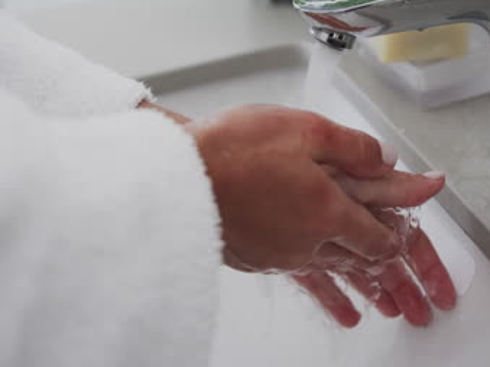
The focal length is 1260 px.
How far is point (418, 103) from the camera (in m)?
1.098
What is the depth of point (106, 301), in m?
0.733
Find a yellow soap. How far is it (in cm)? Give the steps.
Position in the image: (424, 44)
Edges: (375, 49), (467, 39)
Size in the image = √((467 - 375)² + (49 - 39)²) = 93 px
True size ≈ 8.0 cm
Depth = focal length × true size / size in the image = 1260 × 8.0 / 93 = 108.4 cm
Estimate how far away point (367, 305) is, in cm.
98.1
